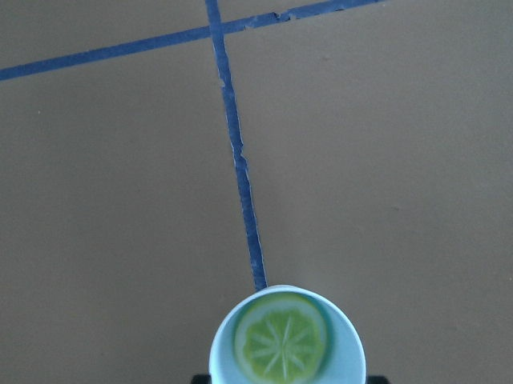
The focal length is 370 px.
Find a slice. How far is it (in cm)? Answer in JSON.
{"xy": [280, 346], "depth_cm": 25.5}
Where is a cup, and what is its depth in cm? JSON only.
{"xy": [342, 364], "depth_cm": 24.8}
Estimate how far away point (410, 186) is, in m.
0.273
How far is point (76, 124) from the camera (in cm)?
29.2
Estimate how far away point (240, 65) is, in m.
0.289
